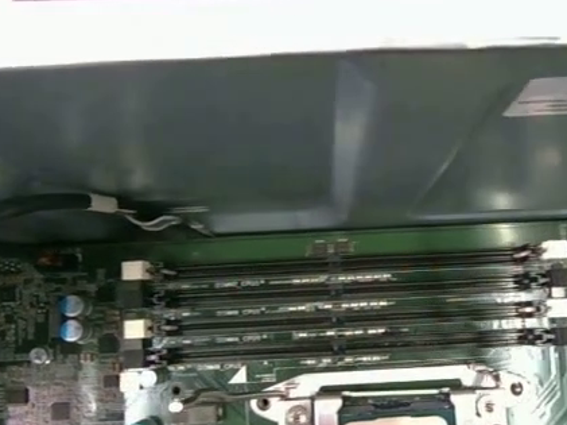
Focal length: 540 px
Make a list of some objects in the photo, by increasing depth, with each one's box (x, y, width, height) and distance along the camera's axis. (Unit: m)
- cylindrical capacitor: [137, 368, 30, 21], 0.189 m
- cylindrical capacitor: [59, 318, 33, 25], 0.190 m
- cylindrical capacitor: [59, 294, 31, 24], 0.190 m
- black RAM slot: [163, 246, 378, 35], 0.199 m
- black RAM slot: [149, 329, 407, 37], 0.199 m
- black RAM slot: [163, 302, 381, 35], 0.200 m
- black RAM slot: [166, 275, 379, 33], 0.200 m

